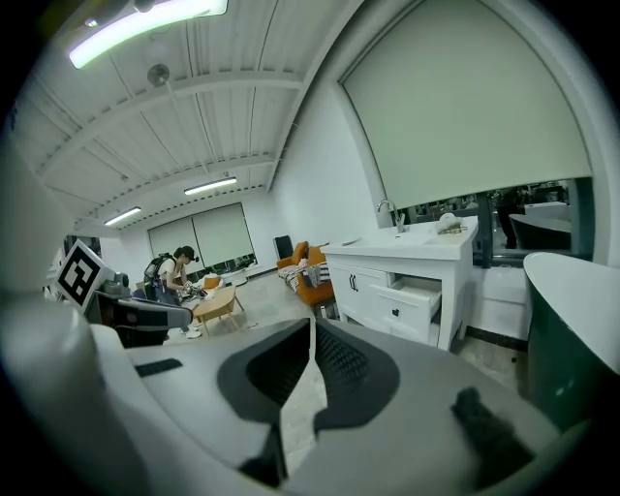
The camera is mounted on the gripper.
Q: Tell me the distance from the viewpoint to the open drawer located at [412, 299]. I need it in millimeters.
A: 470 mm
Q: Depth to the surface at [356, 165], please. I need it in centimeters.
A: 125.8 cm
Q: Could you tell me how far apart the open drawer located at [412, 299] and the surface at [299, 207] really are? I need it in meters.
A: 2.658 m
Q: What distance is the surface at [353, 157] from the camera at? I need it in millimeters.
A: 1265 mm
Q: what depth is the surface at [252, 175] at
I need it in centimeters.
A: 376.8 cm
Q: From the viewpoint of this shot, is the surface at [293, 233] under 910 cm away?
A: Yep
